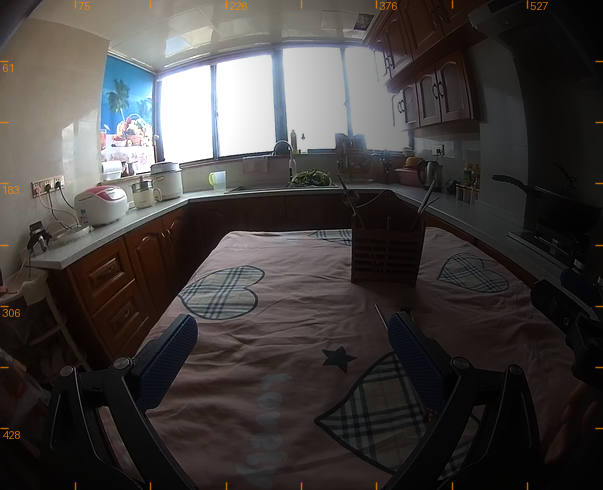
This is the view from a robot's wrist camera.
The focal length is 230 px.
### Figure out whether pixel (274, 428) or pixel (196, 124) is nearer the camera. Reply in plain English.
Of pixel (196, 124) and pixel (274, 428), the camera is closer to pixel (274, 428).

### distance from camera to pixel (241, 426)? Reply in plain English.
Along the camera's viewing axis, pixel (241, 426) is 7.3 in out.

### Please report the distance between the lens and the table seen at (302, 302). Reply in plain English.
The range from the camera to the table seen at (302, 302) is 15.9 in.

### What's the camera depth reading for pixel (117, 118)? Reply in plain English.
The distance from the camera to pixel (117, 118) is 53.6 in.

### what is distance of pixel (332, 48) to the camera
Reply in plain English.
From the look of it, pixel (332, 48) is 66.5 in from the camera.

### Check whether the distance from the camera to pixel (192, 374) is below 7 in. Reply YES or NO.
NO

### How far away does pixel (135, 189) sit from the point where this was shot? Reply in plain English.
Pixel (135, 189) is at a depth of 51.5 in.

